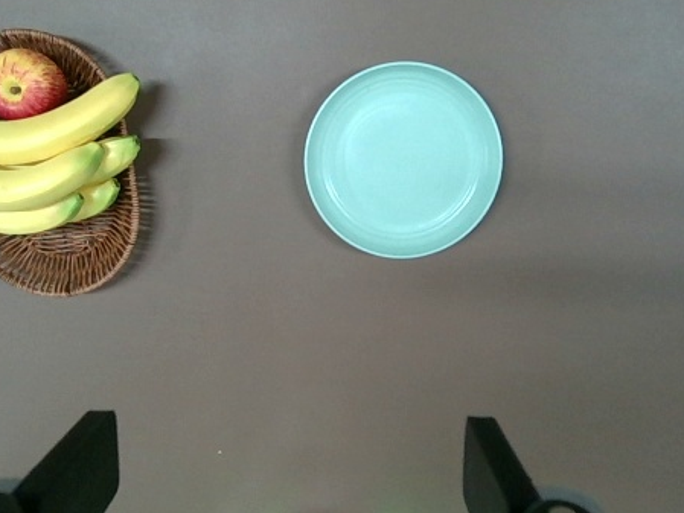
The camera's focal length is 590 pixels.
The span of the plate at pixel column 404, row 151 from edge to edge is 0.199 m.
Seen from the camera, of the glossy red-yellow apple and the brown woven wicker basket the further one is the brown woven wicker basket.
